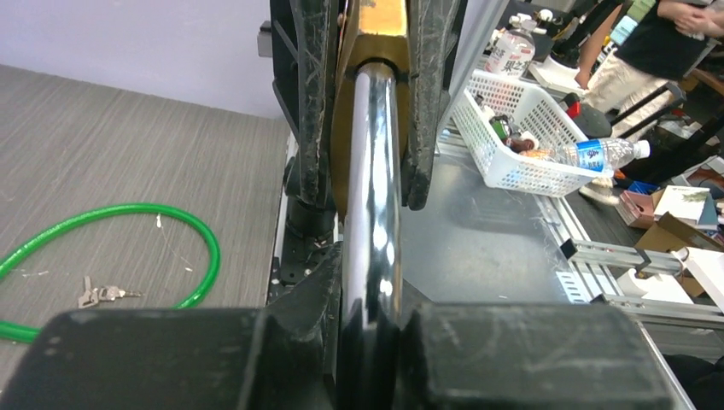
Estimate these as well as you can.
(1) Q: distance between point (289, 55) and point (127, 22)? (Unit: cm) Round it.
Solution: 63 cm
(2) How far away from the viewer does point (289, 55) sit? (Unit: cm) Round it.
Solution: 14 cm
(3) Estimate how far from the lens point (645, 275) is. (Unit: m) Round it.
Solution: 0.68 m
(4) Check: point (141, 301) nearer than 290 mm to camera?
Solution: no
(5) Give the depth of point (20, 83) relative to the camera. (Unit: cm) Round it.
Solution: 59 cm
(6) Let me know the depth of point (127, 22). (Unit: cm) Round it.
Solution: 59 cm
